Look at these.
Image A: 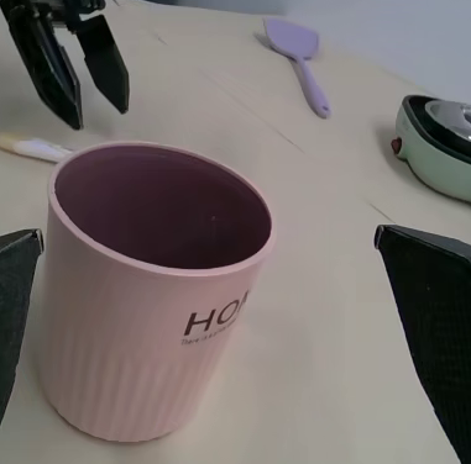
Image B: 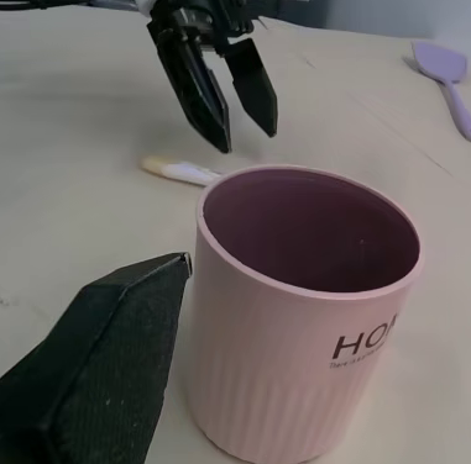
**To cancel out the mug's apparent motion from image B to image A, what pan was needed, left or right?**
Left

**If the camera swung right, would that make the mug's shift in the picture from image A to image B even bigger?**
No

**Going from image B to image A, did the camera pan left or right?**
Right

